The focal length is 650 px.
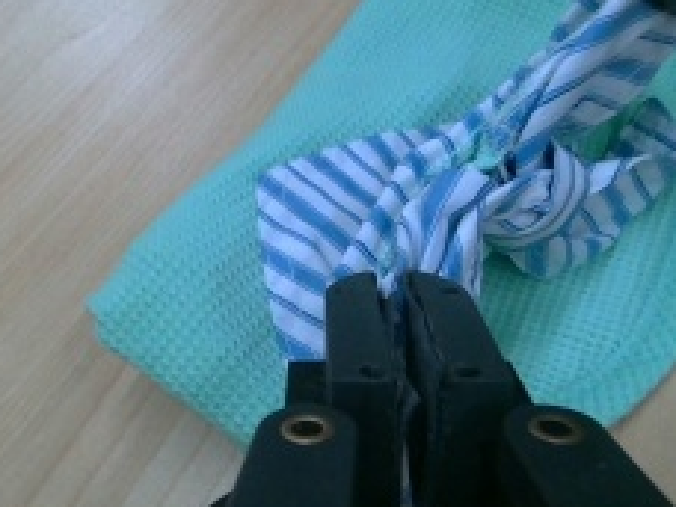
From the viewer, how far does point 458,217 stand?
122mm

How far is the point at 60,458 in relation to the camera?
159 mm

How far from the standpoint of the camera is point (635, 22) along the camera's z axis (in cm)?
12.4

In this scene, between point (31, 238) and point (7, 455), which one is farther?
point (31, 238)

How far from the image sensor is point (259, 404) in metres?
0.145

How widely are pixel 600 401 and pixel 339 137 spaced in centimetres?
9.7

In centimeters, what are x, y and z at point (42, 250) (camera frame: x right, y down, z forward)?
(-8.9, -0.1, 19.2)

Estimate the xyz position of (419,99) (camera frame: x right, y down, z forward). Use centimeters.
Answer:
(2.4, -4.5, 19.1)

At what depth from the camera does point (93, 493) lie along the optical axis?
15.3 cm

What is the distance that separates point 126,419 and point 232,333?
45mm

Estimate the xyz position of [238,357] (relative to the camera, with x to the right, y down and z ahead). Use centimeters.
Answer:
(-2.2, 2.3, 14.2)

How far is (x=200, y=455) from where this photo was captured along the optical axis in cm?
15.6

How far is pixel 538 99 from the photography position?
0.122 meters

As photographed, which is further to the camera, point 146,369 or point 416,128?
point 416,128

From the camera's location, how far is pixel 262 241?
153 mm

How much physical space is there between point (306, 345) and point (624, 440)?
0.077 m

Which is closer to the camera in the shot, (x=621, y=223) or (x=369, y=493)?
(x=369, y=493)

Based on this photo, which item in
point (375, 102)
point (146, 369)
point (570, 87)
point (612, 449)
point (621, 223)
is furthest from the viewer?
point (375, 102)

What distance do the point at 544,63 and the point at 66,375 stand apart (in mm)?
139

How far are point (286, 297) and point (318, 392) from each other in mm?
57

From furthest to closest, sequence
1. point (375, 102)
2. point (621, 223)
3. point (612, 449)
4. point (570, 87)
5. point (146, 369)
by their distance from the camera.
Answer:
point (375, 102), point (621, 223), point (146, 369), point (570, 87), point (612, 449)

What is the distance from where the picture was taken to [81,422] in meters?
0.163

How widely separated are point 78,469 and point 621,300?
0.143 metres
